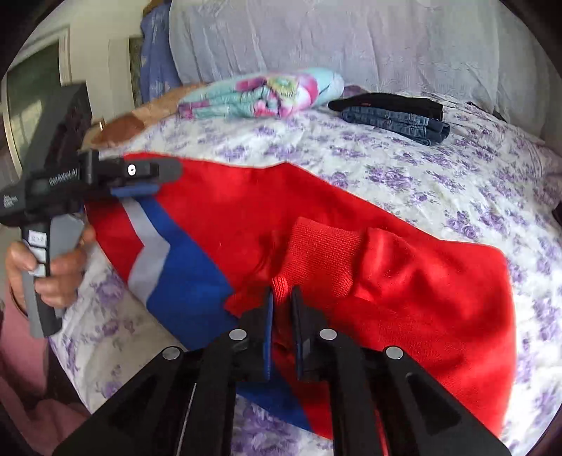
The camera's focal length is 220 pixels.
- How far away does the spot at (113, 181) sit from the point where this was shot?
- 98 mm
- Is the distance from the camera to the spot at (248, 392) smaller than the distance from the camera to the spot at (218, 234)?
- Yes
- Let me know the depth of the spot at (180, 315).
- 120 mm
